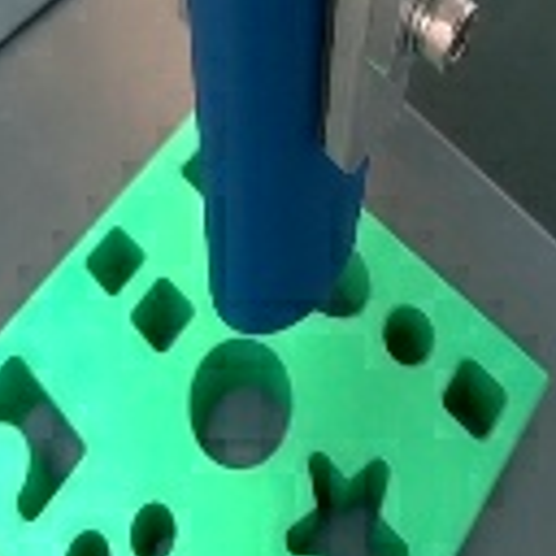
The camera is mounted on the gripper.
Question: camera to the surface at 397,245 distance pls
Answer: ~0.381 metres.

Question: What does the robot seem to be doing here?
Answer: Fitting a peg into a hole

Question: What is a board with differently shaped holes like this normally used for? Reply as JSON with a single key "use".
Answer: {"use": "matching and inserting shaped pegs into holes"}

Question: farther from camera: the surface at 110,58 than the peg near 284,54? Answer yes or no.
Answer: Yes.

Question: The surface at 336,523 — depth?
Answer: ~0.366 metres.

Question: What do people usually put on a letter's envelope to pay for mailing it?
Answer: A postage stamp

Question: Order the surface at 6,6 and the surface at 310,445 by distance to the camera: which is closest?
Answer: The surface at 310,445.

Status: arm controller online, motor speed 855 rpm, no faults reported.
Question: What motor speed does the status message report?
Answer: 855 rpm

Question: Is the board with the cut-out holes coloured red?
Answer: No, it's green.

